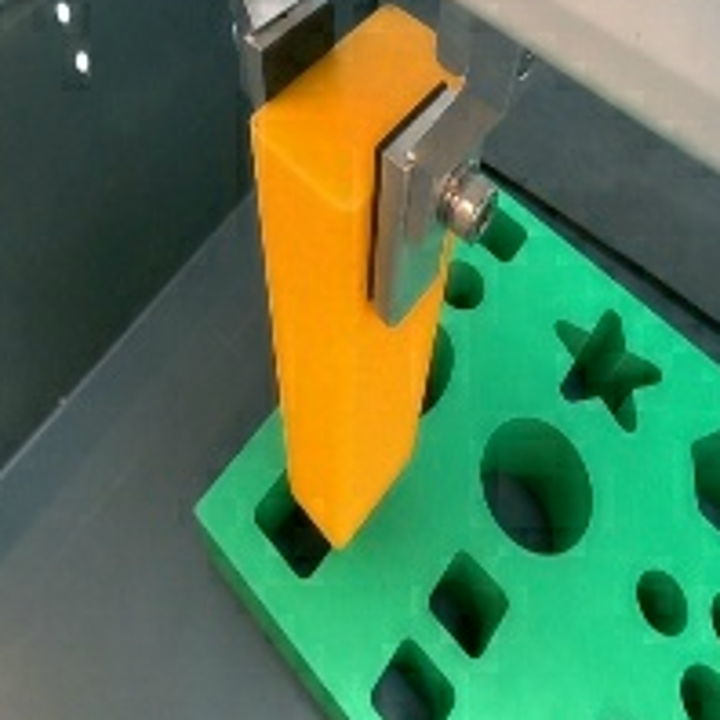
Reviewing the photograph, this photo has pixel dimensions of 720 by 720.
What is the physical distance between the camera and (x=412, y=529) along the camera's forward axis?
26.1 cm

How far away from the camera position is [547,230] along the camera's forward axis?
34.1 centimetres

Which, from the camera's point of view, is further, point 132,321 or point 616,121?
point 616,121

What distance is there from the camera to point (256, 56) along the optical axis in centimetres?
11.7

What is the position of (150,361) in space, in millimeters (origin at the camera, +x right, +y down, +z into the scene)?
(-128, 1, 337)

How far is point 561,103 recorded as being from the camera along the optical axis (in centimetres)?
39.6

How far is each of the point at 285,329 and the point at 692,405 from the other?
0.788 ft

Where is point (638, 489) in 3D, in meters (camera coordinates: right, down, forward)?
(0.132, 0.046, 0.280)

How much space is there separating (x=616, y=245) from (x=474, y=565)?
0.733 ft

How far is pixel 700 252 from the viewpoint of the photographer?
379mm

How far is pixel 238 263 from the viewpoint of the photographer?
0.37 metres

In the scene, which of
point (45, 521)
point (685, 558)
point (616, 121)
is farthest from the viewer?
point (616, 121)

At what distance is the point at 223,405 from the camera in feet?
1.08

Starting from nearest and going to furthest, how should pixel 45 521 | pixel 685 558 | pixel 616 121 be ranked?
pixel 685 558 → pixel 45 521 → pixel 616 121

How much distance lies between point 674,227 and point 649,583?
19.4 cm

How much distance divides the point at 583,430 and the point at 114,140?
0.889ft

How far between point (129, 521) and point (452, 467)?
0.17 meters

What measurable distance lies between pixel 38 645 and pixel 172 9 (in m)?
0.26

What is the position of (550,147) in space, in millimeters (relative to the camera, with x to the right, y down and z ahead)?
(132, -111, 403)

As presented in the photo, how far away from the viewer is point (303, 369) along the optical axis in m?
0.16

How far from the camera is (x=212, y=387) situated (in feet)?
1.10

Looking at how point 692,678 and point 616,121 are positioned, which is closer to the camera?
point 692,678

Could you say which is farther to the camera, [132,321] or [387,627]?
[132,321]
